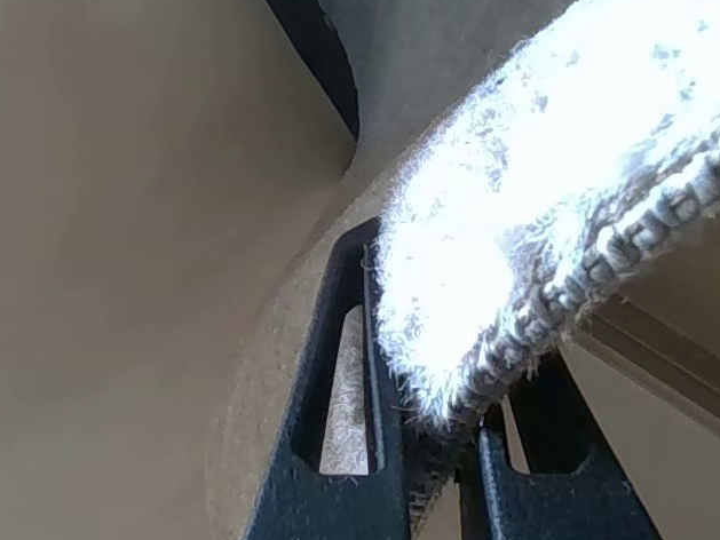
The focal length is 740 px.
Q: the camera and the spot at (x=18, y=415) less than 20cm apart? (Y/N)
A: N
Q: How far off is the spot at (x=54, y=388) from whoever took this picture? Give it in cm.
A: 38.6cm
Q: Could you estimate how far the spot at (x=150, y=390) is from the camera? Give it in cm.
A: 44.5cm
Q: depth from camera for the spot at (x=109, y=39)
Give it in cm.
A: 30.3cm
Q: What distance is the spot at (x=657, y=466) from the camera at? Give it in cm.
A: 74.7cm
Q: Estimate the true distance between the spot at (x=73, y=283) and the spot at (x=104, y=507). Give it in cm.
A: 18.8cm
